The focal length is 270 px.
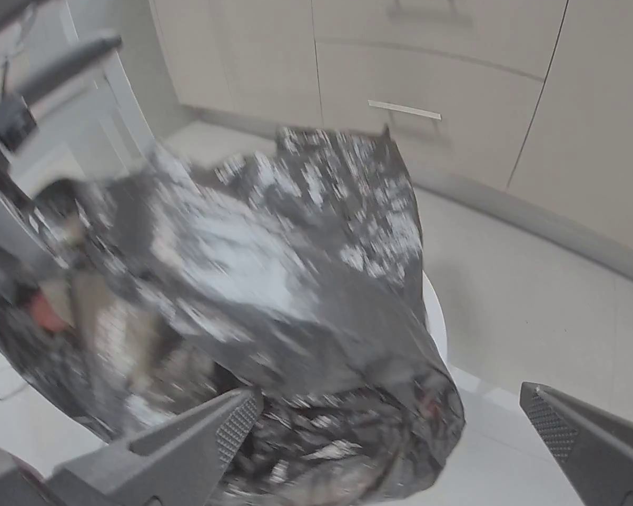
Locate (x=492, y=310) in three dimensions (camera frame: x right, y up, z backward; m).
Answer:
(0.307, -0.105, -0.413)

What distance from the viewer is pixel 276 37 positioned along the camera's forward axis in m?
0.548

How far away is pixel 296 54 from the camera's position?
1.807 feet

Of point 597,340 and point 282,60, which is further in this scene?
point 282,60

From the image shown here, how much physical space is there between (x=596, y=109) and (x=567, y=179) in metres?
0.136

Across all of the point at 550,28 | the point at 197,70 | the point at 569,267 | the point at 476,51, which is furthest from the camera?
the point at 197,70

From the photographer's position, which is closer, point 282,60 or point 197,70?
point 282,60

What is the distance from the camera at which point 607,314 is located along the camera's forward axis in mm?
337

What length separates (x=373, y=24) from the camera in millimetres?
396

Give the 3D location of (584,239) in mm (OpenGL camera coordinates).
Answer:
(572, 32, -410)

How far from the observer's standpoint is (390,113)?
507mm

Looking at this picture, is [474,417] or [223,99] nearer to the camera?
[474,417]

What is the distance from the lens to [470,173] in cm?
47.2

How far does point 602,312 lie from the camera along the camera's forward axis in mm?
345

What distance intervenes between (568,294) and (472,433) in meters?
0.345

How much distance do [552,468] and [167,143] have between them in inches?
58.79

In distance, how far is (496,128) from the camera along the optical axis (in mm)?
377

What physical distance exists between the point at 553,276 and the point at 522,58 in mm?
422

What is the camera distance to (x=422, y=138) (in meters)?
0.495

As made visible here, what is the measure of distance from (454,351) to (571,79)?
466 millimetres

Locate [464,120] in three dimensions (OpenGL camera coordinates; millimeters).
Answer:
(254, 242, -408)

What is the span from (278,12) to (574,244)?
0.851 metres

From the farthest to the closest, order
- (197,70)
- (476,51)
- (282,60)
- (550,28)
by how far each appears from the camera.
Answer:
(197,70) → (282,60) → (476,51) → (550,28)
